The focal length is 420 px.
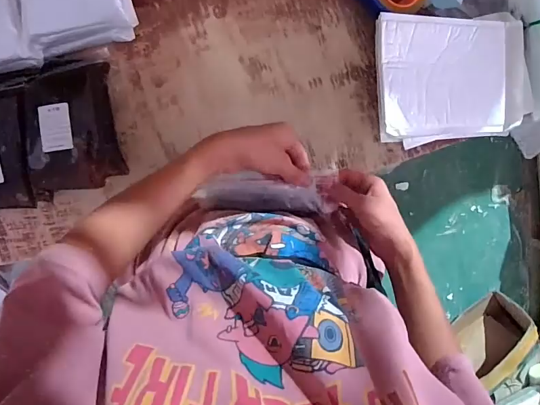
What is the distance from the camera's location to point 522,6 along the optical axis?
0.607m

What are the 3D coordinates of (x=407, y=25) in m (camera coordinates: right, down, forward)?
(0.226, -0.277, 0.604)

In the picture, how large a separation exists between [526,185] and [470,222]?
0.893ft

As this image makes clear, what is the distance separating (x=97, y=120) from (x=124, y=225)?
0.970ft

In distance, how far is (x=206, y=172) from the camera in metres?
0.419

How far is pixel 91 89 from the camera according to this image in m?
0.577

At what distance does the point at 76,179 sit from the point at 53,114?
102 millimetres

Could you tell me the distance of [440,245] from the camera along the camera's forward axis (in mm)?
1509

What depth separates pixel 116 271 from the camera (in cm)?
35.3

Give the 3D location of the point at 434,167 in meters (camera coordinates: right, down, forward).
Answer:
(0.594, -0.109, 1.425)

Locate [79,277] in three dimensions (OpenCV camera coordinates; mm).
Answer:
(-155, 68, 318)

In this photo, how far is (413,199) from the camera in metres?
1.460

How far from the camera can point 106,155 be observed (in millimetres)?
604

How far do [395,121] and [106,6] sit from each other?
18.69 inches

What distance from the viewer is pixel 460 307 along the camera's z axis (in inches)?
61.30

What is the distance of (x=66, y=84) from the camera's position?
0.543 metres
